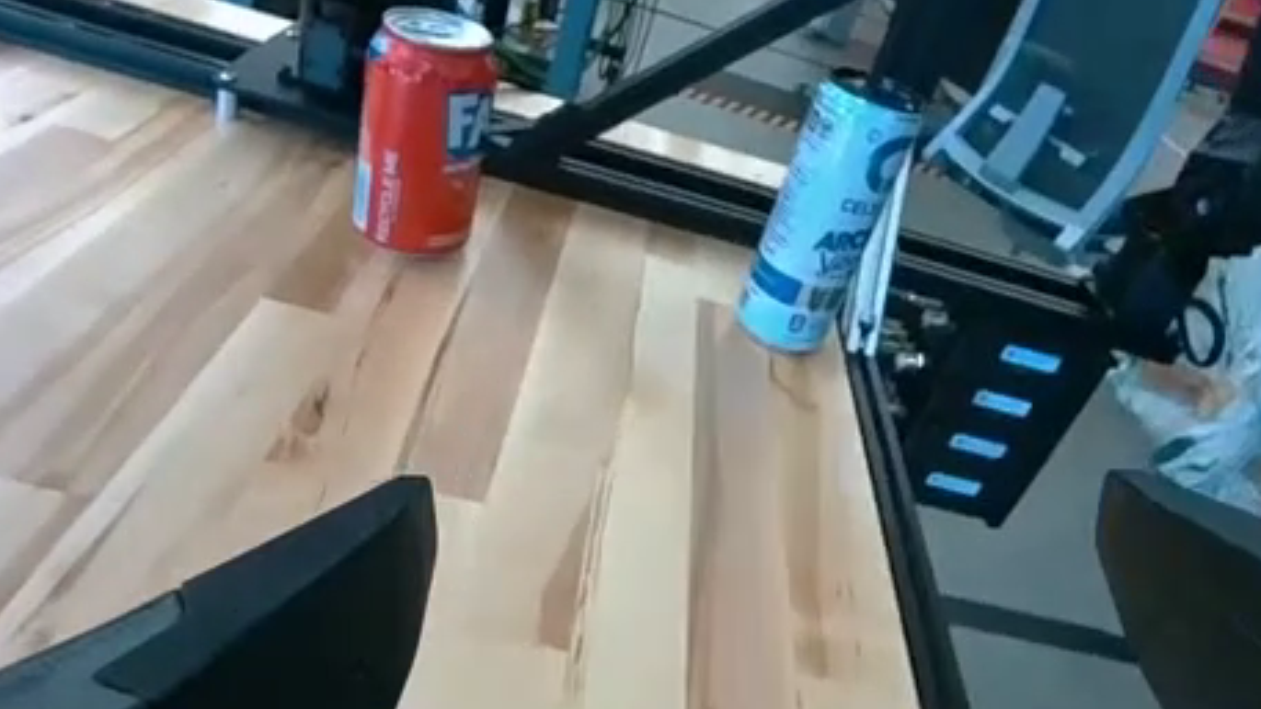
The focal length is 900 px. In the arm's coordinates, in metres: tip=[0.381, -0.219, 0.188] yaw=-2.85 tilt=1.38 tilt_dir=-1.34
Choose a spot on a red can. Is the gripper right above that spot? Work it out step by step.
Red can: pixel (431, 64)
Spot straight below the gripper: below the image
Error right in the image ≈ -0.122 m
Error up in the image ≈ 0.370 m
Image right, in the arm's axes = (cos(yaw), sin(yaw)) = (cos(-2.85), sin(-2.85)) = (-0.958, -0.287)
Image up, in the arm's axes = (-sin(yaw), cos(yaw)) = (0.287, -0.958)
Move = error right × image right + error up × image up = -0.122 × (-0.958, -0.287) + 0.370 × (0.287, -0.958) = (0.223, -0.319) m
Goal = tip + move = (0.381, -0.219) + (0.223, -0.319) = (0.604, -0.538) m
Length of the move = √(0.223² + (-0.319)²) = 0.389 m
Lined up (within 0.02 m)? 0.389 ≥ 0.02, so no
